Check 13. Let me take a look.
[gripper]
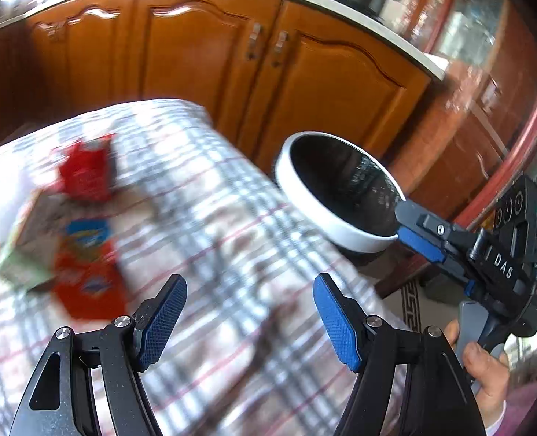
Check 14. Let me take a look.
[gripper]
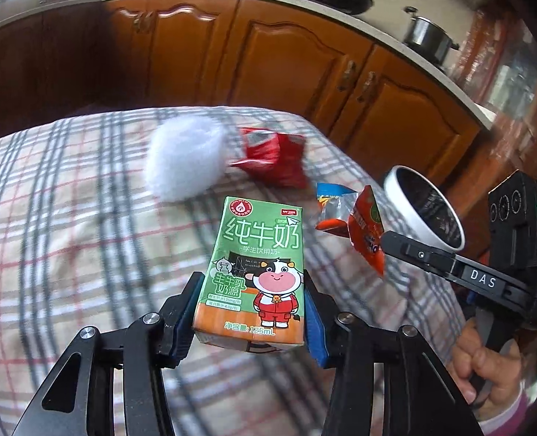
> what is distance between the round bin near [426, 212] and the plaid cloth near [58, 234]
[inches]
23.5in.
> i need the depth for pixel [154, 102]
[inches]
33.8in.
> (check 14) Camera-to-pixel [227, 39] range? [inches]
23.5in.
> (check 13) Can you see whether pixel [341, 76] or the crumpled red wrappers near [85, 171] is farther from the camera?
Pixel [341, 76].
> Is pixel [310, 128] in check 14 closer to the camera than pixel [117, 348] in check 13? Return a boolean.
False
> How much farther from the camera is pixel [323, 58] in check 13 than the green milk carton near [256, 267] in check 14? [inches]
14.8in.
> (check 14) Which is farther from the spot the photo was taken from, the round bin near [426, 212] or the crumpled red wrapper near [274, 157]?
The round bin.
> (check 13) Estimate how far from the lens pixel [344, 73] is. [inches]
19.7in.
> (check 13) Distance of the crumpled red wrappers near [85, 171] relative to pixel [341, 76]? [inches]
24.3in.
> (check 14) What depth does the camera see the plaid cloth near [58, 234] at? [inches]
4.7in.
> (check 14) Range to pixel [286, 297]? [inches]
3.7in.
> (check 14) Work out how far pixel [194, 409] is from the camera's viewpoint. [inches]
3.5in.
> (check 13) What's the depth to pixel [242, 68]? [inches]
20.8in.
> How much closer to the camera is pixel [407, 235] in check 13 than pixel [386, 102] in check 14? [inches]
14.8in.
